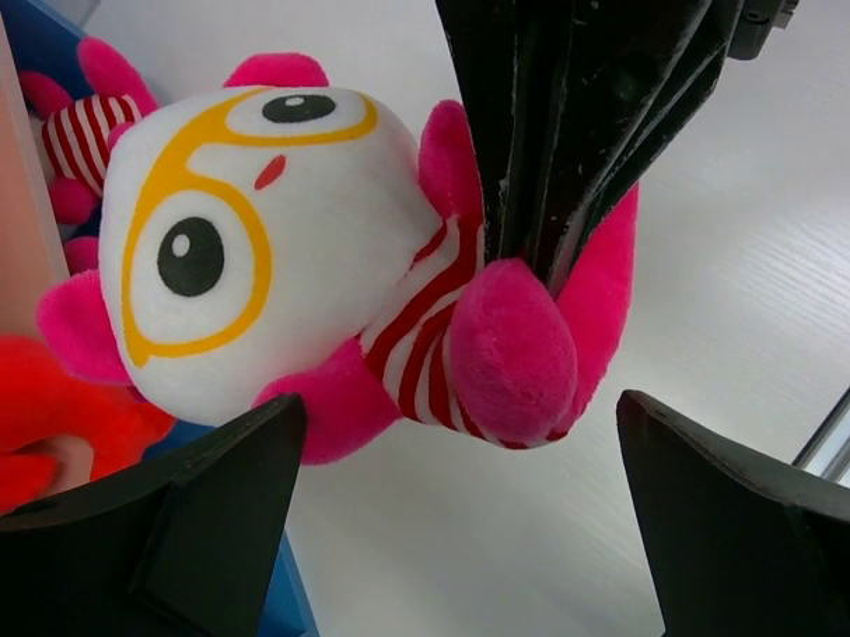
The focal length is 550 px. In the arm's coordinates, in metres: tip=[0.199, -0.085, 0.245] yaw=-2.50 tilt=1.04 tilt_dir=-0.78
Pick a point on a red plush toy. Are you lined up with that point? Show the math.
Red plush toy: pixel (70, 430)
Spot straight below the gripper: (458, 407)
Gap right in the picture ≈ -0.220 m
Gap up in the picture ≈ -0.009 m
Picture right, in the arm's axes = (cos(yaw), sin(yaw)) = (cos(-2.50), sin(-2.50)) = (-0.801, -0.598)
Picture up, in the arm's axes = (-sin(yaw), cos(yaw)) = (0.598, -0.801)
Move = gap right × picture right + gap up × picture up = -0.220 × (-0.801, -0.598) + (-0.009) × (0.598, -0.801) = (0.171, 0.139) m
Goal = tip + move = (0.199, -0.085) + (0.171, 0.139) = (0.370, 0.054) m
Distance to move = √(0.171² + 0.139²) = 0.220 m
Lined up (within 0.02 m)? 0.220 ≥ 0.02, so no
